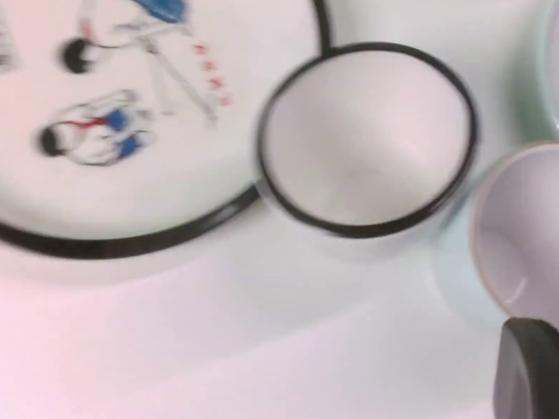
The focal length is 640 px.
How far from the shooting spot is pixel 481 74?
0.321m

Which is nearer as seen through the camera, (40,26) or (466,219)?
(466,219)

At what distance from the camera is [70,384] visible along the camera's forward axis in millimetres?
258

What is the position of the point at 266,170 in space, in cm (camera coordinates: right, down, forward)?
(-0.4, -1.4, 22.1)

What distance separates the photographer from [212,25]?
302mm

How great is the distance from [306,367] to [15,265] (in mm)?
126

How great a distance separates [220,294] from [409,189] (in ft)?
0.303

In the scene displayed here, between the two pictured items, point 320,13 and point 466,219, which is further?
point 320,13

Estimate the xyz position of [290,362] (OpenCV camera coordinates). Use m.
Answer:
(0.005, 0.065, 0.271)

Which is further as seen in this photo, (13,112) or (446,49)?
(446,49)

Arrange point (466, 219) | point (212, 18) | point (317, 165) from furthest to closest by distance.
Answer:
point (212, 18) > point (317, 165) > point (466, 219)

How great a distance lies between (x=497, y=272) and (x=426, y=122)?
0.277 ft

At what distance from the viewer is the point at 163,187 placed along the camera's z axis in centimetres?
27.8

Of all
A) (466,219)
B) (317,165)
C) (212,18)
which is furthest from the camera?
(212,18)

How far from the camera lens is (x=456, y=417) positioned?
0.273 metres

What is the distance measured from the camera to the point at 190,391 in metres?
0.263

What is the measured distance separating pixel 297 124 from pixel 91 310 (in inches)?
4.51

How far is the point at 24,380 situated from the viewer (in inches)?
10.10

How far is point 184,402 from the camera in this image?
0.858 feet

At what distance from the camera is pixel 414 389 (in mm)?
274

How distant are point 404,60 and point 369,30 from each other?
0.315 ft

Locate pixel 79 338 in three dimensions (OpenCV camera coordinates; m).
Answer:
(-0.080, 0.052, 0.263)
